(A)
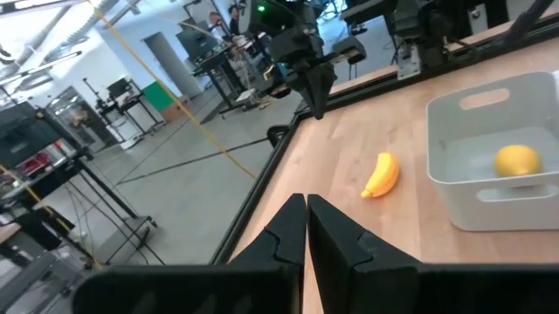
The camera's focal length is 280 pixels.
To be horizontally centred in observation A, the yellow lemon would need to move left.
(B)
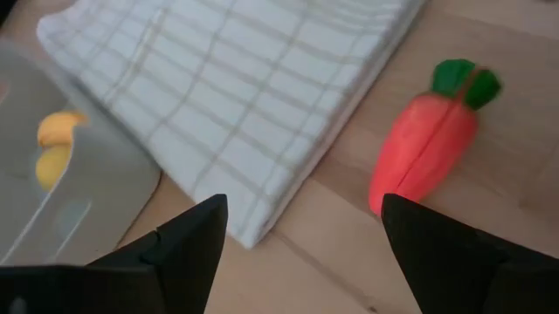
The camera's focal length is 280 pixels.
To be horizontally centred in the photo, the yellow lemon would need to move right.
